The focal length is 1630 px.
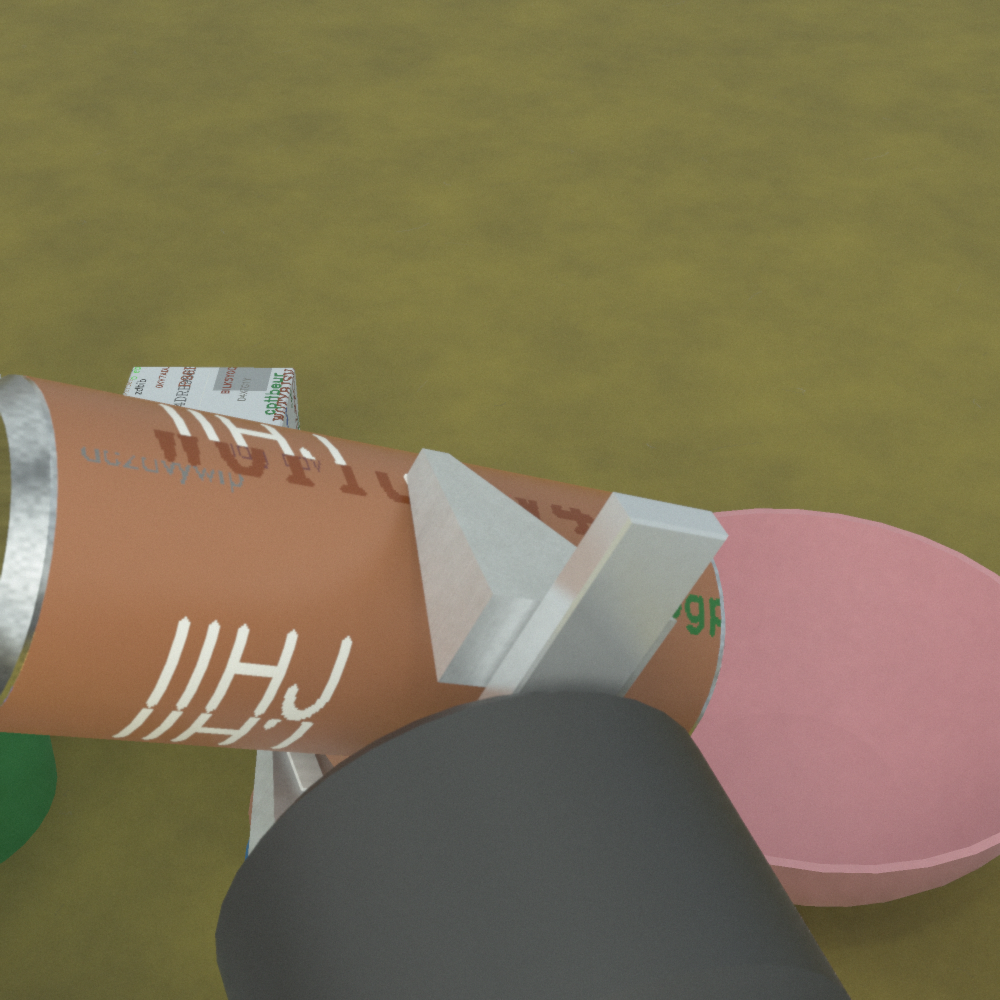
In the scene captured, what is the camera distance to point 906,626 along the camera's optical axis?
0.577 metres

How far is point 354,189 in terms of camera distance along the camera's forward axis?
0.940 m

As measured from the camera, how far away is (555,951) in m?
0.186

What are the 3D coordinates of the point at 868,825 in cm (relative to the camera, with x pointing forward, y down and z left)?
(53.4, 10.7, -12.1)

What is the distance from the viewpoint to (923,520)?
0.678 meters

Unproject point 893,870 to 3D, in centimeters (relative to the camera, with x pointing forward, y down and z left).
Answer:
(44.9, 10.2, -10.8)

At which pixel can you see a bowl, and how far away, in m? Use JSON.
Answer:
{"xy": [856, 704], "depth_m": 0.578}

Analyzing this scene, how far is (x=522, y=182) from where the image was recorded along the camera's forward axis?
3.110 feet

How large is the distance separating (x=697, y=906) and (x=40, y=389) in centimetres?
11.8

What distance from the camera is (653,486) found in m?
0.698

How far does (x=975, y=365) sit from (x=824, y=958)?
2.022 ft

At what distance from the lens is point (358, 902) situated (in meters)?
0.198

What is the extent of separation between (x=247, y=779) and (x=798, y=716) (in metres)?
0.193

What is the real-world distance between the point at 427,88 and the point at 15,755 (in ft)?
2.168

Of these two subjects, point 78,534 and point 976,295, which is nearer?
point 78,534

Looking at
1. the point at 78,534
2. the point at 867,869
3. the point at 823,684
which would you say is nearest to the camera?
the point at 78,534

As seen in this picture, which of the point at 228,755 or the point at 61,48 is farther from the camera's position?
the point at 61,48

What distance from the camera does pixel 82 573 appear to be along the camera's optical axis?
0.734 feet
